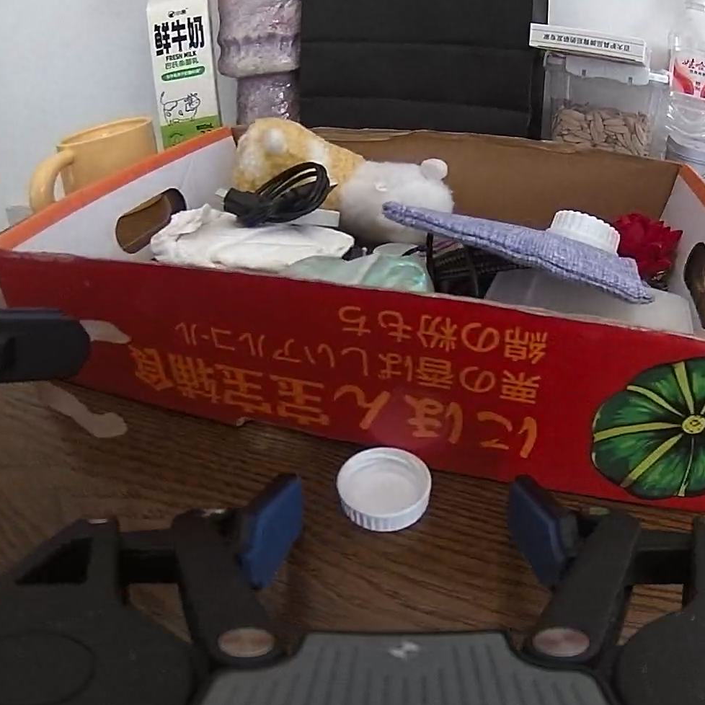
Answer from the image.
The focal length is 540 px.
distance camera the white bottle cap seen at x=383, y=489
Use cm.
About 16.8 cm.
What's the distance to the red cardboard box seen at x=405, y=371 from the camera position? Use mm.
About 158 mm.
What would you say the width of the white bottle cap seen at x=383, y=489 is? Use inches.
About 1.2 in.
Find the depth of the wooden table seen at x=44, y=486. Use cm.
About 16.9 cm.
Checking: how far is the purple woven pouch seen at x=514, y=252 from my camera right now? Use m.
About 0.170 m.
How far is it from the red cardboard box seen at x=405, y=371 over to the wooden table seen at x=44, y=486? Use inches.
About 5.8 in.
